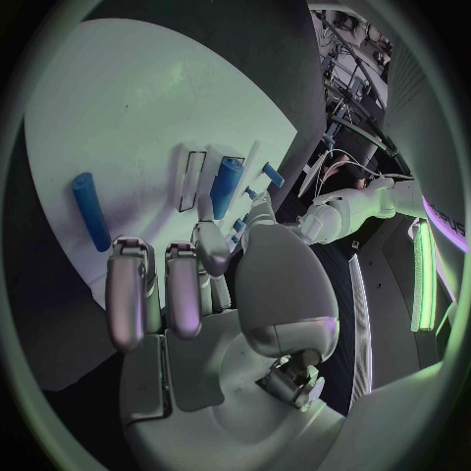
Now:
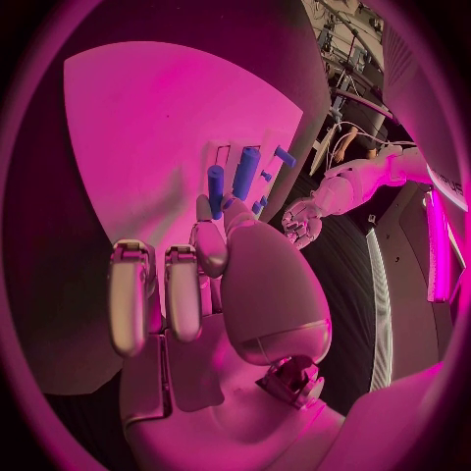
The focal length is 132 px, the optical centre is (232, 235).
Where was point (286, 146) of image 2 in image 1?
[275, 164]
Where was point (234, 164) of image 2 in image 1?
[210, 175]
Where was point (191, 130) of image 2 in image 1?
[159, 128]
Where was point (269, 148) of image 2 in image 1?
[256, 163]
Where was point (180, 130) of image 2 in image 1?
[144, 126]
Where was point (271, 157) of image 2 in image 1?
[258, 173]
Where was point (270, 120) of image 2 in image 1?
[260, 132]
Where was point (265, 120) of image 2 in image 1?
[254, 131]
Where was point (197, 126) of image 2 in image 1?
[167, 123]
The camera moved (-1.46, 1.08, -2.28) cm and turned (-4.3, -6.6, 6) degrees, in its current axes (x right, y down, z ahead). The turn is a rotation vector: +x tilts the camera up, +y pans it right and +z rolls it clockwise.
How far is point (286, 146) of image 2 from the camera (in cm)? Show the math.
Same point in image 1: (275, 164)
Lens distortion: too large to triangulate
Depth ≈ 27.3 cm
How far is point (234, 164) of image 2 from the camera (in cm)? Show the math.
Same point in image 1: (210, 175)
Lens distortion: too large to triangulate
Depth ≈ 14.9 cm
